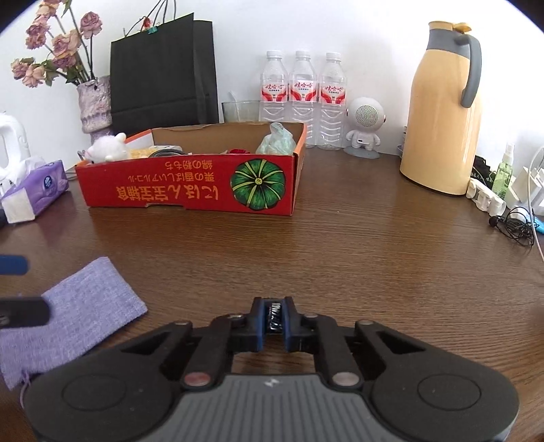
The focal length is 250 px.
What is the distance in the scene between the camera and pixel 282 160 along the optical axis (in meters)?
0.238

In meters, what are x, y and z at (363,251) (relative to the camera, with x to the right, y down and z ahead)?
(0.085, 0.006, 0.226)

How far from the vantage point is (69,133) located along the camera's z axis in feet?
1.990

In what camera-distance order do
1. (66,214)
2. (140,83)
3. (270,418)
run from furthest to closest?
(140,83)
(66,214)
(270,418)

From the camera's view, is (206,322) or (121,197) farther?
(121,197)

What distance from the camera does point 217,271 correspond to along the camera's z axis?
205 millimetres

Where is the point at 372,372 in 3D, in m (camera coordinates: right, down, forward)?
(0.031, 0.039, 0.066)

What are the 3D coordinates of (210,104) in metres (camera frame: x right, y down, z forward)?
(-0.142, -0.318, 0.499)

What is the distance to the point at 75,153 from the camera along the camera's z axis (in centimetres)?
65.1

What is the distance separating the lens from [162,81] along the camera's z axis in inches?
16.43

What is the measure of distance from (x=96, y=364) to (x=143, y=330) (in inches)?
4.45

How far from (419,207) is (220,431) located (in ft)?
1.149

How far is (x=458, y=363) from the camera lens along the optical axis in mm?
52

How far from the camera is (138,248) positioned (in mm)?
231

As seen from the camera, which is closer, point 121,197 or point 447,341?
point 447,341

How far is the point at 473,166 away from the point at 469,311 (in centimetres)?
44.4

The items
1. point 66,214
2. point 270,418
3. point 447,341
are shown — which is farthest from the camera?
point 66,214

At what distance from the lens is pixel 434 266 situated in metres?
0.206

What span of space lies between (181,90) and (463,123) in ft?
1.712

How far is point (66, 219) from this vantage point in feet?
0.955

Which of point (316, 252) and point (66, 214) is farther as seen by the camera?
point (66, 214)

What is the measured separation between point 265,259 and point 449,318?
0.163 m

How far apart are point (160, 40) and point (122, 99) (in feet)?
0.552
